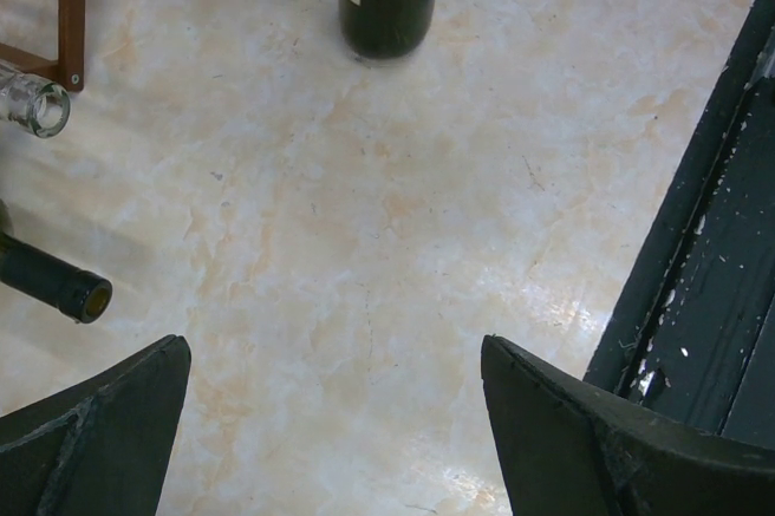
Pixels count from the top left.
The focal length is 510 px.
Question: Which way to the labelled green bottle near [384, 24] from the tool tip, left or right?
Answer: right

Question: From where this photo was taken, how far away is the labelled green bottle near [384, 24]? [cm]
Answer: 37.6

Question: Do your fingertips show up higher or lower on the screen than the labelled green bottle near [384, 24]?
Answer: lower

